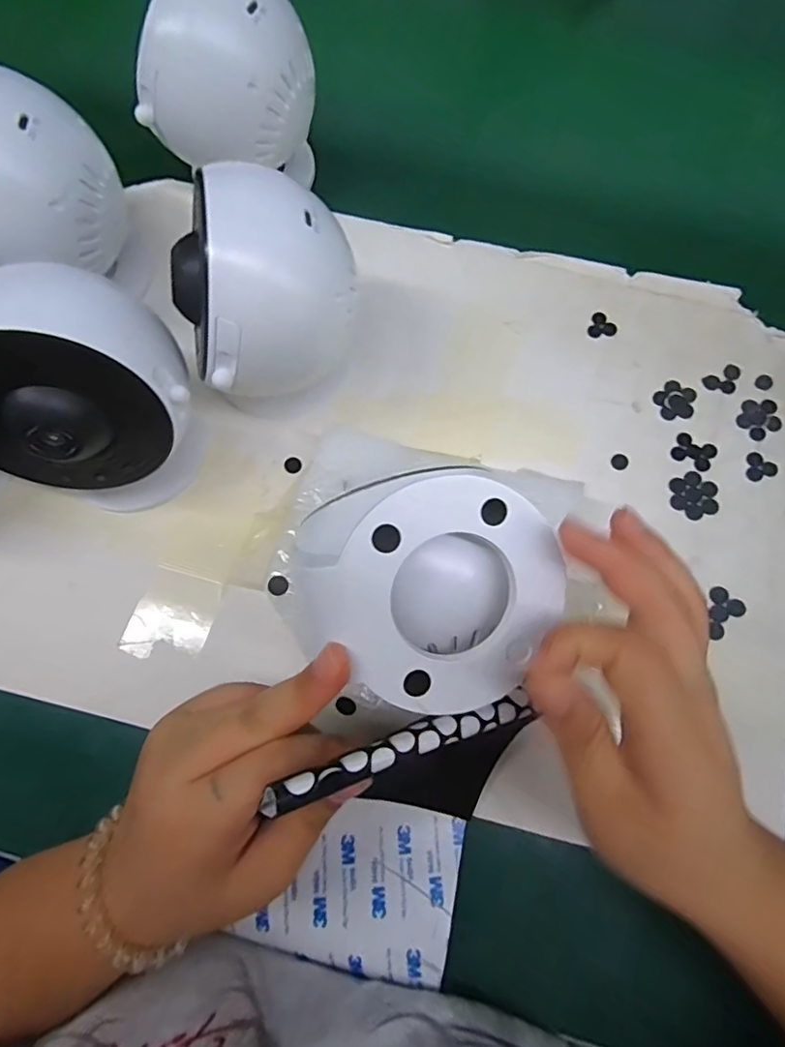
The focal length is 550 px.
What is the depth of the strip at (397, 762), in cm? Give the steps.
Edges: (260, 802), (533, 720)
Physical size ≈ 10.4 cm
Size in pixels = √((533 - 260)² + (802 - 720)²) = 285 px
Distance from the camera = focal length × physical size / size in pixels = 550 × 10.4 / 285 = 20.1 cm
